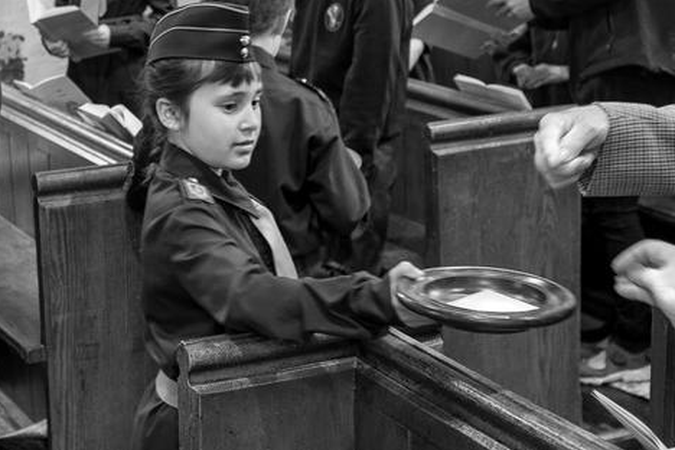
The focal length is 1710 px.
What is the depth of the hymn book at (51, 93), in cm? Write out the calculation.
Opposite edges: (14, 81), (84, 104)
Actual size ≈ 20.2 cm
Apparent size = sqrt((84 - 14)^2 + (104 - 81)^2) = 74 px
Depth = focal length * actual size / apparent size = 1710 * 20.2 / 74 = 466.8 cm
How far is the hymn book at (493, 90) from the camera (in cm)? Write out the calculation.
Opposite edges: (453, 78), (531, 104)
Actual size ≈ 21.0 cm
Apparent size = sqrt((531 - 453)^2 + (104 - 78)^2) = 82 px
Depth = focal length * actual size / apparent size = 1710 * 21.0 / 82 = 437.9 cm
